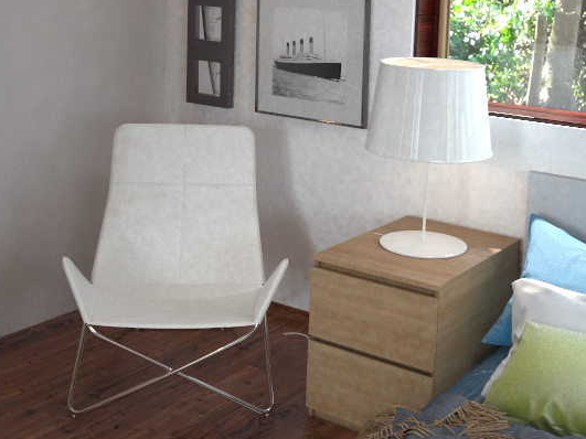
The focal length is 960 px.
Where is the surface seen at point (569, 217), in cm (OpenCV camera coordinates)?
(89, -1, 313)

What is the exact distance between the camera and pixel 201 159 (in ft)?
11.4

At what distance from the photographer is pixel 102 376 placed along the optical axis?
3376 mm

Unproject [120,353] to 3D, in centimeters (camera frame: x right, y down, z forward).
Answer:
(-61, 46, 356)

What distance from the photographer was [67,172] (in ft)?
12.3

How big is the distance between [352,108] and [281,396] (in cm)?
103

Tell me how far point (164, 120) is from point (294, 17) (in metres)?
0.85

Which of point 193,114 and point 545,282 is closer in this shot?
point 545,282

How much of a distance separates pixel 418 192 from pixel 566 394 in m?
1.23

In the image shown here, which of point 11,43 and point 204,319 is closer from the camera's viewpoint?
point 204,319

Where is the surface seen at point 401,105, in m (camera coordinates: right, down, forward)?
(0.33, -0.34, 2.89)

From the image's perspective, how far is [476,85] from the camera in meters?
2.89

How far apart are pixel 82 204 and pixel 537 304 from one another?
6.18 ft

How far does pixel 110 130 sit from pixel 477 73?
1.63 m

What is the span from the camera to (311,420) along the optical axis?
3.13 meters

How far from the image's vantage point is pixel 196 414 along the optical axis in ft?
10.3

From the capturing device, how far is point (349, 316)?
298 centimetres

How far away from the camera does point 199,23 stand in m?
3.88

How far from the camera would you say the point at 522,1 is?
3.24 metres

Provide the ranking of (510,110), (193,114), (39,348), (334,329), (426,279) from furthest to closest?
(193,114) → (39,348) → (510,110) → (334,329) → (426,279)

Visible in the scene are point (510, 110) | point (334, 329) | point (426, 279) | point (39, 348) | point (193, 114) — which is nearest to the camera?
point (426, 279)

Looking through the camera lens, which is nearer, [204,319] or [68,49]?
[204,319]

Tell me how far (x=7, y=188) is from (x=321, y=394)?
4.45 feet
